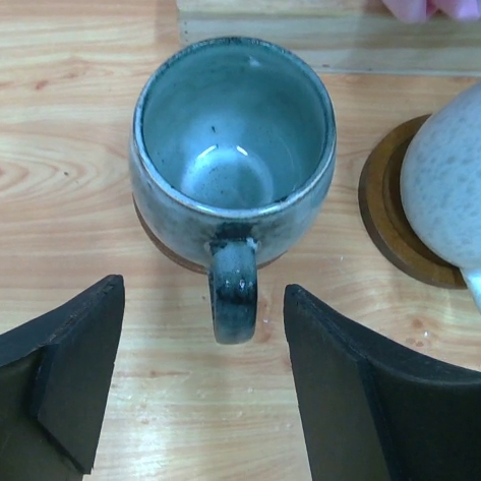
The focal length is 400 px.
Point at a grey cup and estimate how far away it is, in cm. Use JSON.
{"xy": [229, 145], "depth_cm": 23.2}
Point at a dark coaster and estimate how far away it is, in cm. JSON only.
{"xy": [386, 212], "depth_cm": 23.2}
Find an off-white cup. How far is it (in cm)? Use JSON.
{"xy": [469, 186], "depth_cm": 16.5}
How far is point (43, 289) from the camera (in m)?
0.235
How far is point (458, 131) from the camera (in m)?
0.170
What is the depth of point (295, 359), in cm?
12.9
